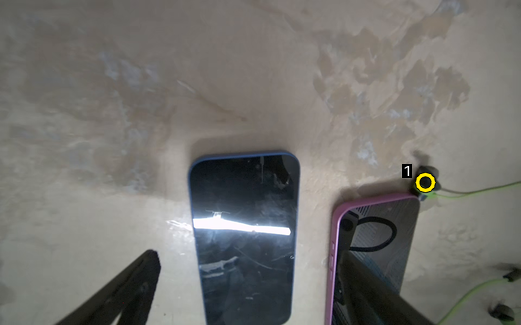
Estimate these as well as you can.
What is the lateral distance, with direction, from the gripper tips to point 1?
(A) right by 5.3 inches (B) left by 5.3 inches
A
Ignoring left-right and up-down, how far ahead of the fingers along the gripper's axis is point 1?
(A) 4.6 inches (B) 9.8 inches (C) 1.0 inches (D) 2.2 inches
D
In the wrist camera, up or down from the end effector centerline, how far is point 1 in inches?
up by 0.3 inches
